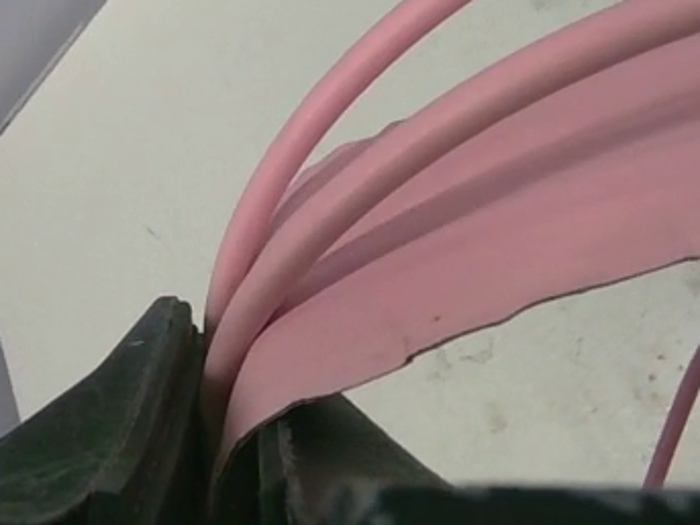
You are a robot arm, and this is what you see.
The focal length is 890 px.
Please report the distance between the lens and the point at [250, 415]. Measure in meters.
Answer: around 0.094 m
Which would the camera see as farther away: the point at [603, 92] or the point at [588, 362]?
Answer: the point at [588, 362]
I want to know how far the point at [207, 195] is from the camera. Measure in meters.
Answer: around 0.552 m
what is distance between the point at [533, 162] and the point at [523, 31]
Measure in meters.
Answer: around 0.350 m
